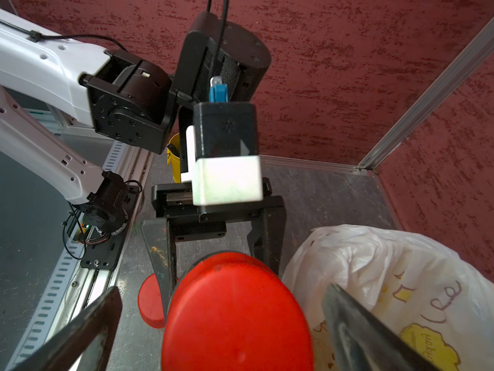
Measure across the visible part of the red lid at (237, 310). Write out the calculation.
Actual size ≈ 5.7 cm
Edge pixels: (168, 311), (301, 310)
Apparent size = sqrt((301 - 168)^2 + (311 - 310)^2) = 133 px
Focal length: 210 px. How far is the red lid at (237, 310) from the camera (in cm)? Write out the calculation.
Depth = focal length * actual size / apparent size = 210 * 5.7 / 133 = 9.0 cm
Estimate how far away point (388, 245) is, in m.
0.21
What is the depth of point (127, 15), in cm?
44.6
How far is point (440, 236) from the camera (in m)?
0.50
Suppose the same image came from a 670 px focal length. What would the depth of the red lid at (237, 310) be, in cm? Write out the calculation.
Depth = focal length * actual size / apparent size = 670 * 5.7 / 133 = 28.7 cm
